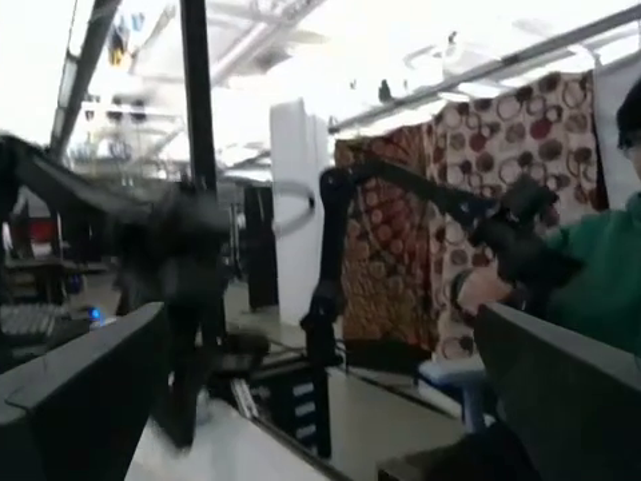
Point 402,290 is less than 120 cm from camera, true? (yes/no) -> No.
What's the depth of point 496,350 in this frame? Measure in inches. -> Roughly 4.0 in from the viewpoint.
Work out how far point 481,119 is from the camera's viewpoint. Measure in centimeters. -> Roughly 227.4 cm from the viewpoint.
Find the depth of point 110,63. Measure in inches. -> That's 151.6 in.
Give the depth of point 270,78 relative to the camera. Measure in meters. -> Maybe 4.295 m.
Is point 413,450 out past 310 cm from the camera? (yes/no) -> No.
